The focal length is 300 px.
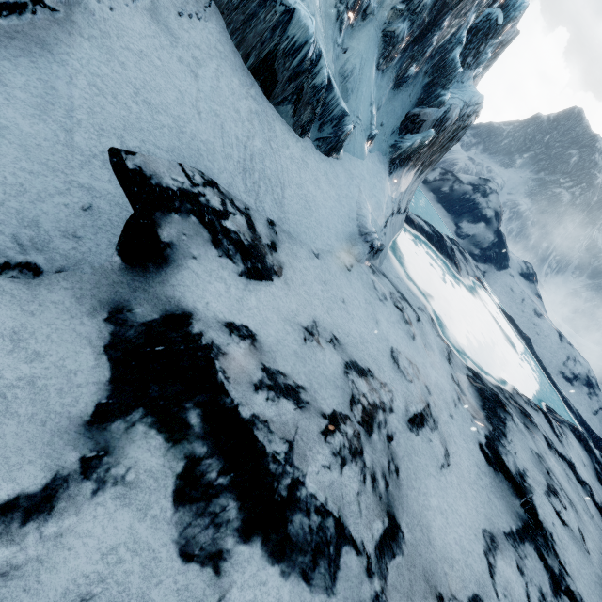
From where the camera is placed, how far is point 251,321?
404 cm

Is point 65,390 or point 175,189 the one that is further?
point 175,189

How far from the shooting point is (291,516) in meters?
2.88

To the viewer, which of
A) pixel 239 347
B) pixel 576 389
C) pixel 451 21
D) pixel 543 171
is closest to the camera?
pixel 239 347

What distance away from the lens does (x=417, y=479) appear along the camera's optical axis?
5.07 m

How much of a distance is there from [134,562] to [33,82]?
448 centimetres

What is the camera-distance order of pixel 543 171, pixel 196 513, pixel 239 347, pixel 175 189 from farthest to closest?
pixel 543 171
pixel 175 189
pixel 239 347
pixel 196 513

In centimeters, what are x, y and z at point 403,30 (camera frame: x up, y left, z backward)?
(815, -308, -907)

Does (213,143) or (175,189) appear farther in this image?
(213,143)

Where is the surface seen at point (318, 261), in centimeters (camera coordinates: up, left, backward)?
(88, -38, -660)

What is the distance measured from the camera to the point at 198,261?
3.91 meters

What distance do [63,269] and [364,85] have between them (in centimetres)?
989

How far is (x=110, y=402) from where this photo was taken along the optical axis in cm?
256

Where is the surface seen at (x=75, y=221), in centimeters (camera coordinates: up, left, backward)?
(82, 232, -310)

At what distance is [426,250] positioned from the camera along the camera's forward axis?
19.8m

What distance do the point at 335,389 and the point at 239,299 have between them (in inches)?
75.2

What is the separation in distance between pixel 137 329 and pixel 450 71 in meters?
13.7

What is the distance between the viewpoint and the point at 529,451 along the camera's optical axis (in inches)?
349

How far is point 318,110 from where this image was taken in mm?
6820

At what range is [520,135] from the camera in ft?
237

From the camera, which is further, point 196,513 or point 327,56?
point 327,56

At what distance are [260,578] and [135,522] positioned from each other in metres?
1.15

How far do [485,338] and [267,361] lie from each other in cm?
1899
